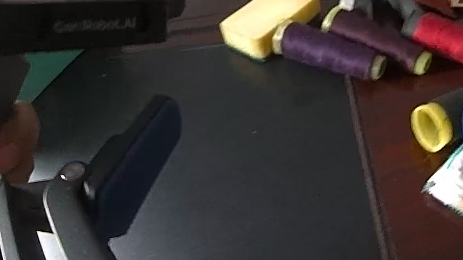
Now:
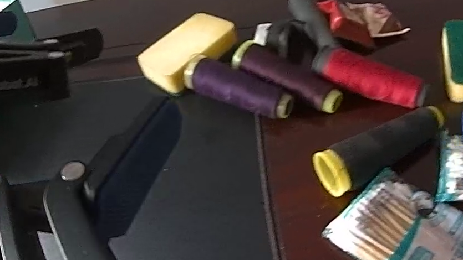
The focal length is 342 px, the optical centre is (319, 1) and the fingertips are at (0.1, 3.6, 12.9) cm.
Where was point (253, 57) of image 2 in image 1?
[343, 22]
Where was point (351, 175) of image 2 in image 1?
[452, 126]
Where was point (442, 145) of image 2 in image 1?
out of view
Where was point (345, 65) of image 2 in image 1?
[434, 29]
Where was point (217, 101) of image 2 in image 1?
[306, 65]
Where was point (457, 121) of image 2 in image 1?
out of view
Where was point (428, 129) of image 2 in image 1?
out of view
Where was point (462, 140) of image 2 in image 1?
out of view
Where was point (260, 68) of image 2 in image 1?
[351, 32]
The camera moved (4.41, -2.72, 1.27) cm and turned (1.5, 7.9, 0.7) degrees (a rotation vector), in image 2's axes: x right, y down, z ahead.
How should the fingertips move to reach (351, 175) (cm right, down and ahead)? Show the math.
Match in image 1: (452, 126)
Lens distortion: too large to triangulate
Depth ≈ 22.0 cm
Right of the camera ≈ 2.2 cm
Down from the camera ≈ 12.5 cm
Offset = (right, down, depth) − fingertips = (2.2, 12.5, 22.0) − (0.1, 3.6, 12.9) = (2.1, 8.9, 9.1) cm
Between the fingers? no
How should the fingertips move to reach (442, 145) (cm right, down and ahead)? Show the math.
Match in image 1: out of view, so can't triangulate
Depth ≈ 25.8 cm
Right of the camera ≈ 10.4 cm
Down from the camera ≈ 12.2 cm
Offset = (right, down, depth) − fingertips = (10.4, 12.2, 25.8) − (0.1, 3.6, 12.9) = (10.3, 8.6, 12.9) cm
Between the fingers? no
